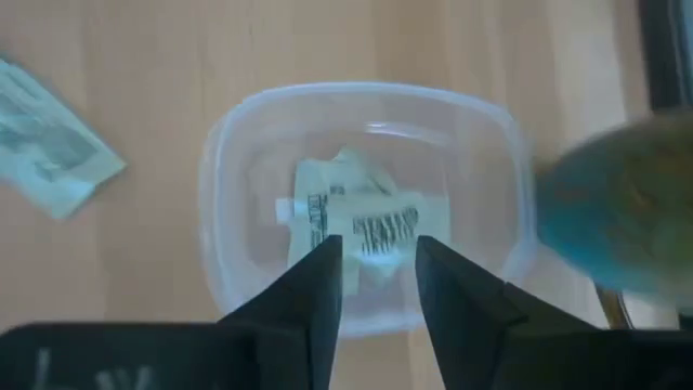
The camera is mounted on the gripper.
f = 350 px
sideways + vertical offset from gripper axis to the green-and-white packet at column 56, row 158
a: 127mm left, 20mm up
b: 127mm right, 20mm up
a
remaining fingertip advance to the green-and-white packet at column 56, row 158?
a: 84mm
b: 40mm
c: 371mm
d: 177mm
b
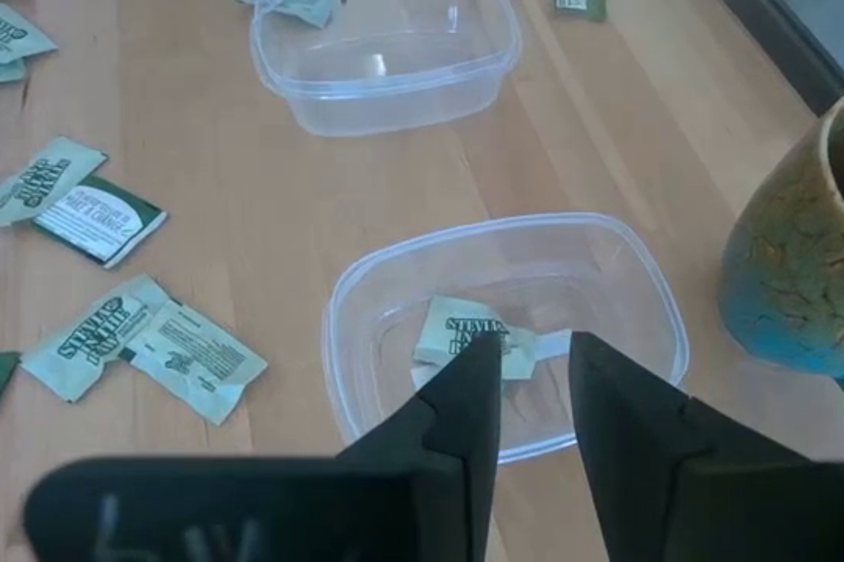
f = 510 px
sideways + vertical offset from gripper axis to the green packet at column 13, row 38
a: 303mm right, 86mm down
b: 303mm left, 86mm down
c: 303mm left, 86mm up
d: 303mm right, 86mm up
c
remaining fingertip advance to the small green-white packet at column 100, row 219?
a: 85mm
b: 311mm
c: 162mm
c
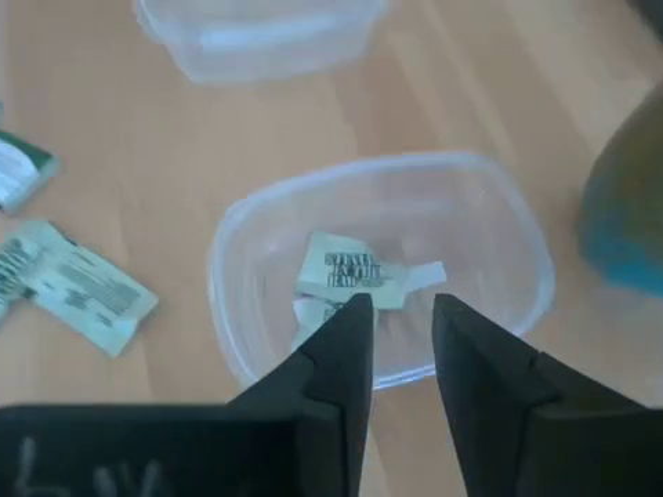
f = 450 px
sideways + vertical offset from gripper axis to the small green-white packet at column 0, row 167
a: 210mm right, 10mm up
b: 210mm left, 10mm up
b
remaining fingertip advance to the small green-white packet at column 0, row 167?
a: 152mm
b: 70mm
a
